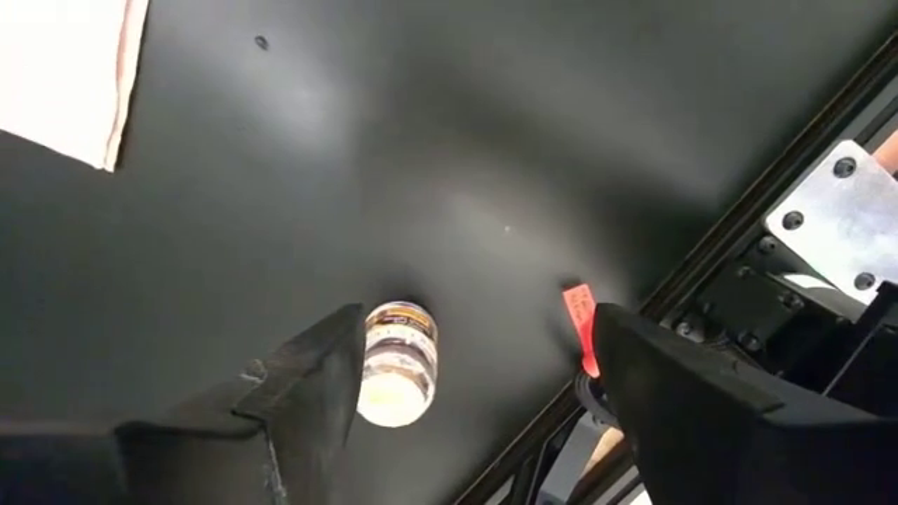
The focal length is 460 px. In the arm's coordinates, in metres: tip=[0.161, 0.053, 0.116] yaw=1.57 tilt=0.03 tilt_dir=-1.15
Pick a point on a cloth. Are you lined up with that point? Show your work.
Cloth: pixel (70, 39)
Where the gripper would land: (476, 194)
Offset right in the picture: about -0.174 m
Offset up in the picture: about 0.068 m
Picture right, in the arm's axes = (cos(yaw), sin(yaw)) = (cos(1.57), sin(1.57)) = (0.001, 1.000)
Picture up, in the arm's axes = (-sin(yaw), cos(yaw)) = (-1.000, 0.001)
Move = offset right * picture right + offset up * picture up = -0.174 * (0.001, 1.000) + 0.068 * (-1.000, 0.001) = (-0.068, -0.174) m
Target = tip + move = (0.161, 0.053) + (-0.068, -0.174) = (0.093, -0.121) m
Length of the move = sqrt((-0.068)^2 + (-0.174)^2) = 0.187 m
Lined up (within 0.02 m)? 0.187 >= 0.02, so no
